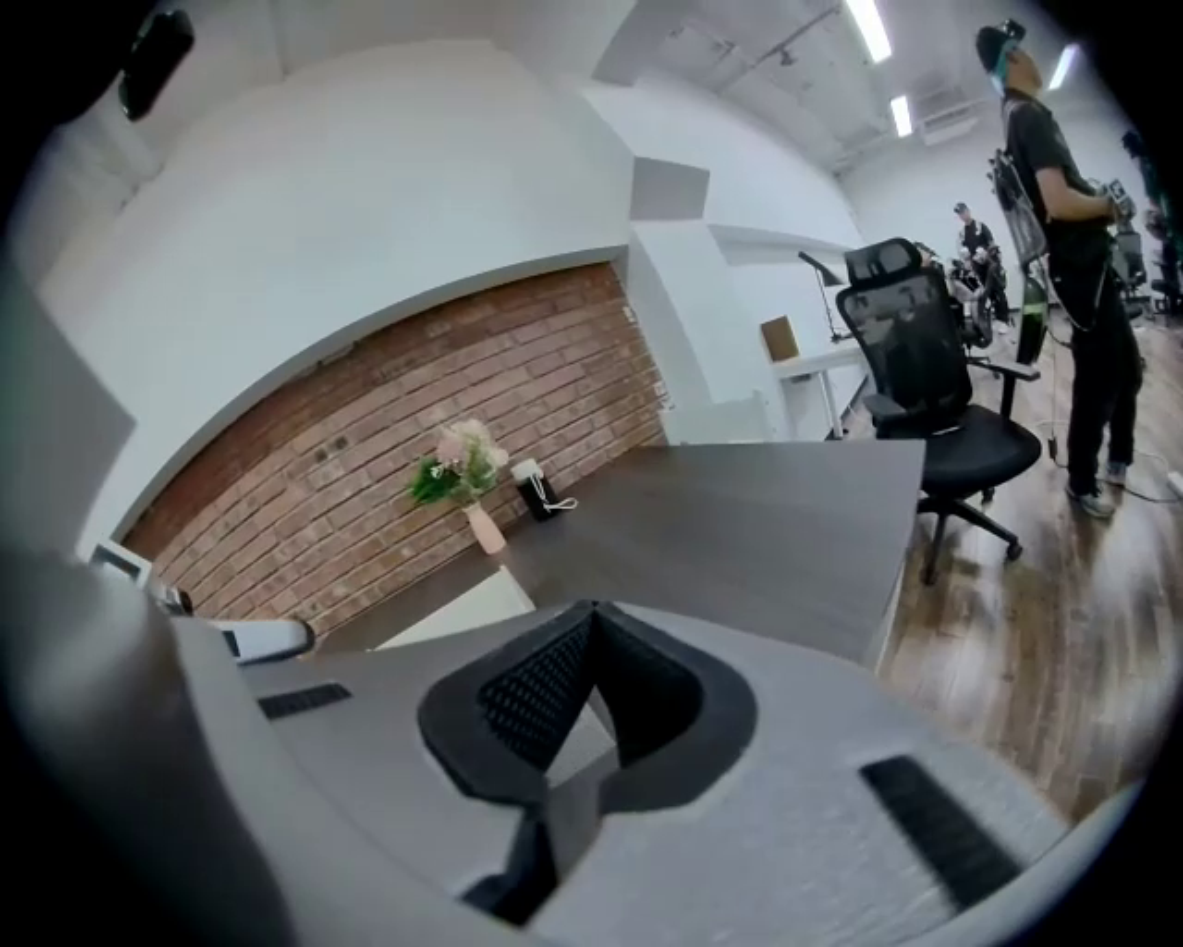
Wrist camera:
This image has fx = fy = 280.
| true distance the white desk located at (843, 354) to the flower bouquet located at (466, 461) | 152 centimetres |
